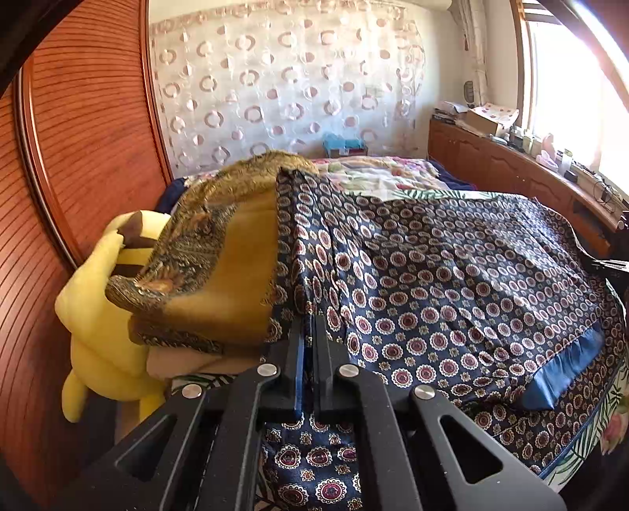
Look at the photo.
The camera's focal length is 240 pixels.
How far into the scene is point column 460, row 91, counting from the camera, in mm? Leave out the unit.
1512
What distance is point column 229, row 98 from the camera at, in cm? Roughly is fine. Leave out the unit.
146
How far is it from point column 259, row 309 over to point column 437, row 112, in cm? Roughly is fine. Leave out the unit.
240
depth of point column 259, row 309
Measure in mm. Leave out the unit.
139
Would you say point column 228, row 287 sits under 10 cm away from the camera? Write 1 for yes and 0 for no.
0
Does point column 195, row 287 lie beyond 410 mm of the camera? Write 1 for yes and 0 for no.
0
